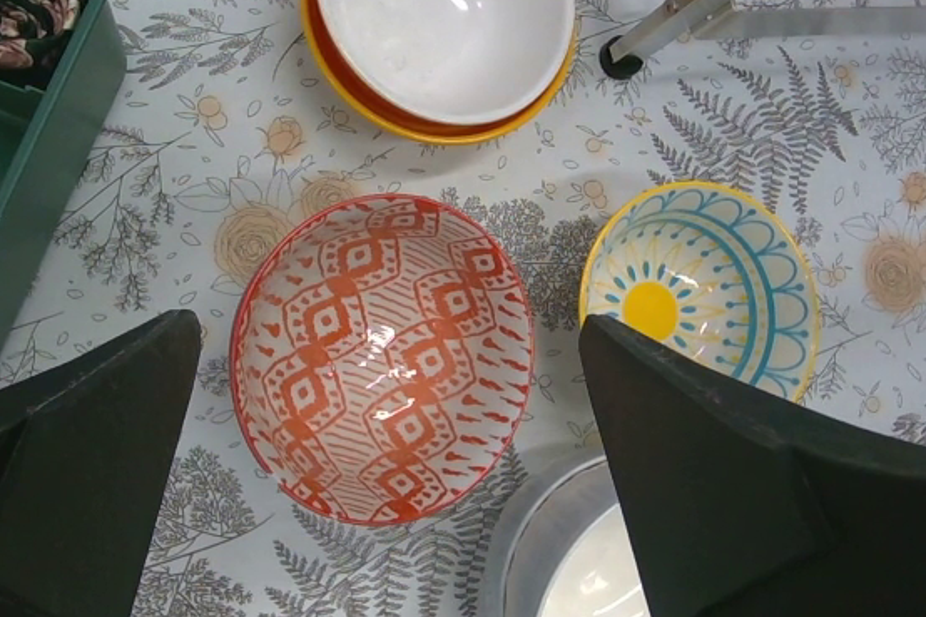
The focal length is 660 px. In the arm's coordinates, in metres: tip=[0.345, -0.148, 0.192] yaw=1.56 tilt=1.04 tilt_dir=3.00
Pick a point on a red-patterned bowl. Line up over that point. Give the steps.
Red-patterned bowl: pixel (383, 343)
Where the gripper would land: (328, 337)
Gap right in the image ≈ 0.024 m
Gap up in the image ≈ -0.003 m
Image right, in the arm's axes = (cos(yaw), sin(yaw)) = (cos(1.56), sin(1.56)) = (0.011, 1.000)
Image up, in the arm's axes = (-sin(yaw), cos(yaw)) = (-1.000, 0.011)
Move = gap right · image right + gap up · image up = 0.024 · (0.011, 1.000) + (-0.003) · (-1.000, 0.011) = (0.003, 0.024) m
Goal = tip + move = (0.345, -0.148) + (0.003, 0.024) = (0.348, -0.124) m
Length of the move = √(0.003² + 0.024²) = 0.024 m
Already lined up (within 0.02 m)? 0.024 ≥ 0.02, so no
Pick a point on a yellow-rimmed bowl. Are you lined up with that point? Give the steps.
Yellow-rimmed bowl: pixel (696, 266)
Where the gripper would land: (328, 337)
Gap right in the image ≈ 0.194 m
Gap up in the image ≈ 0.037 m
Image right, in the arm's axes = (cos(yaw), sin(yaw)) = (cos(1.56), sin(1.56)) = (0.011, 1.000)
Image up, in the arm's axes = (-sin(yaw), cos(yaw)) = (-1.000, 0.011)
Move = gap right · image right + gap up · image up = 0.194 · (0.011, 1.000) + 0.037 · (-1.000, 0.011) = (-0.035, 0.194) m
Goal = tip + move = (0.345, -0.148) + (-0.035, 0.194) = (0.310, 0.046) m
Length of the move = √((-0.035)² + 0.194²) = 0.197 m
Lined up (within 0.02 m)? 0.197 ≥ 0.02, so no
